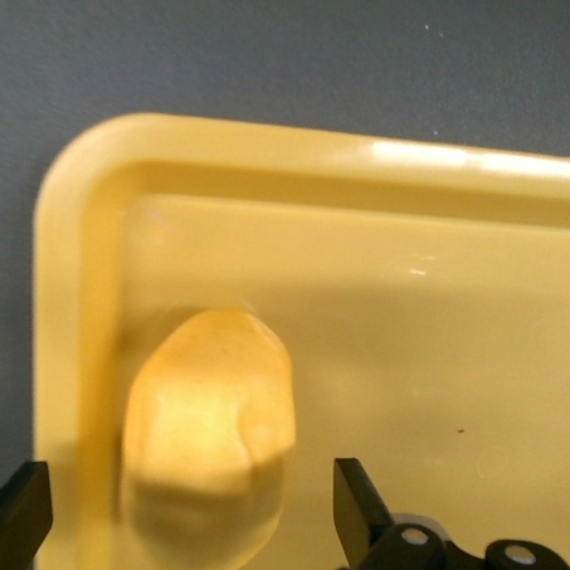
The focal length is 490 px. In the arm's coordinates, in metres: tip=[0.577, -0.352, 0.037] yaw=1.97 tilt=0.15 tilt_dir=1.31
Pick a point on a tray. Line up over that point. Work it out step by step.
Tray: at (422, 291)
Spot straight below the gripper: (193, 491)
Gap right in the picture ≈ 0.097 m
Gap up in the picture ≈ 0.061 m
Picture right, in the arm's axes = (cos(yaw), sin(yaw)) = (cos(1.97), sin(1.97)) = (-0.389, 0.921)
Picture up, in the arm's axes = (-sin(yaw), cos(yaw)) = (-0.921, -0.389)
Move = gap right × picture right + gap up × picture up = 0.097 × (-0.389, 0.921) + 0.061 × (-0.921, -0.389) = (-0.094, 0.066) m
Goal = tip + move = (0.577, -0.352) + (-0.094, 0.066) = (0.483, -0.286) m
Distance to move = √((-0.094)² + 0.066²) = 0.115 m
Lined up before moving (within 0.02 m)? 0.115 ≥ 0.02, so no
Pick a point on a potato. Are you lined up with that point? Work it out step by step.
Potato: at (212, 441)
Spot straight below the gripper: (193, 491)
Gap right in the picture ≈ 0.006 m
Gap up in the picture ≈ 0.020 m
Picture right, in the arm's axes = (cos(yaw), sin(yaw)) = (cos(1.97), sin(1.97)) = (-0.389, 0.921)
Picture up, in the arm's axes = (-sin(yaw), cos(yaw)) = (-0.921, -0.389)
Move = gap right × picture right + gap up × picture up = 0.006 × (-0.389, 0.921) + 0.020 × (-0.921, -0.389) = (-0.021, -0.002) m
Goal = tip + move = (0.577, -0.352) + (-0.021, -0.002) = (0.556, -0.354) m
Distance to move = √((-0.021)² + (-0.002)²) = 0.021 m
Lined up (within 0.02 m)? 0.021 ≥ 0.02, so no
